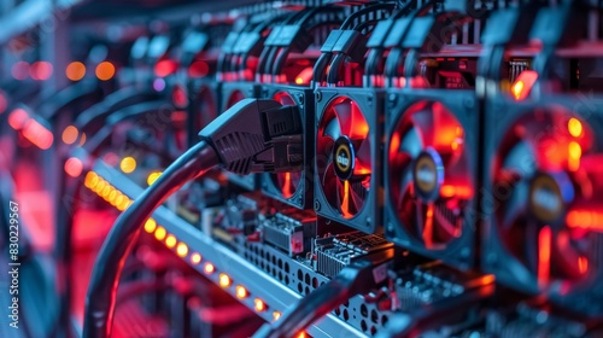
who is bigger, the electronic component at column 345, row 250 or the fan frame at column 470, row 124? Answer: The fan frame.
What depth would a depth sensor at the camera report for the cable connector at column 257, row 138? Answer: 31 inches.
